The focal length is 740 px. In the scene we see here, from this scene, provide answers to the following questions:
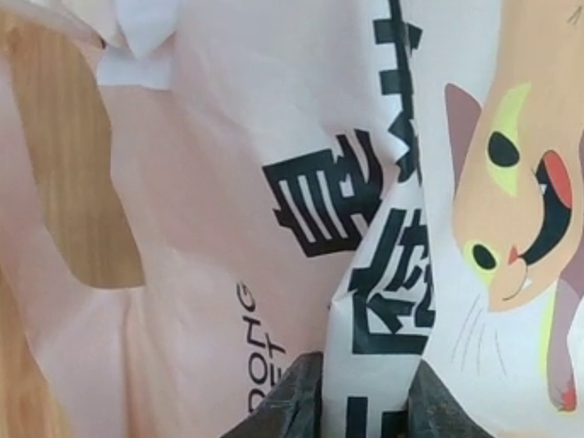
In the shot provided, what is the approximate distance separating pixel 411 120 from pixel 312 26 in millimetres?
20

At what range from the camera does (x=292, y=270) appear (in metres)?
0.13

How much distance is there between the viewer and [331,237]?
12.1 cm

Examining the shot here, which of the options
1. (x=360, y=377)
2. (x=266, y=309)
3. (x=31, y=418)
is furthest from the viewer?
(x=31, y=418)

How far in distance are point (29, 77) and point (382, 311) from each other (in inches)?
8.55

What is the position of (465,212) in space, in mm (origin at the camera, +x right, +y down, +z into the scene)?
(38, -1, 159)

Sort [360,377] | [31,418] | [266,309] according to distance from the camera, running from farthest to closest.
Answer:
1. [31,418]
2. [266,309]
3. [360,377]

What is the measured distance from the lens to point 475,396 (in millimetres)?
163

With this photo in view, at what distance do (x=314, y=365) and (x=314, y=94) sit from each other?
0.05 meters

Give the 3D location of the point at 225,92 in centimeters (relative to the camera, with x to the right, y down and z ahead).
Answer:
(-1.0, -1.9, 11.8)

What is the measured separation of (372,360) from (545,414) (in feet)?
0.28

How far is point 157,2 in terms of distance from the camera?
4.70 inches

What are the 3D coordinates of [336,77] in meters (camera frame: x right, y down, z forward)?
(0.007, -0.021, 0.110)

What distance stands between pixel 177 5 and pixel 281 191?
32mm

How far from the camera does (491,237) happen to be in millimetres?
166

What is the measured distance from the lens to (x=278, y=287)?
136mm

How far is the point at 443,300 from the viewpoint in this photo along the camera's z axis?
158 millimetres

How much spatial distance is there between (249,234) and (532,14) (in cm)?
7.6

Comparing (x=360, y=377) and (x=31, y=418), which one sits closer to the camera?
(x=360, y=377)

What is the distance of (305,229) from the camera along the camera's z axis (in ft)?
0.40

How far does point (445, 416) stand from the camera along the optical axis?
106 mm

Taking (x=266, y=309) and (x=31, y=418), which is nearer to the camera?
(x=266, y=309)
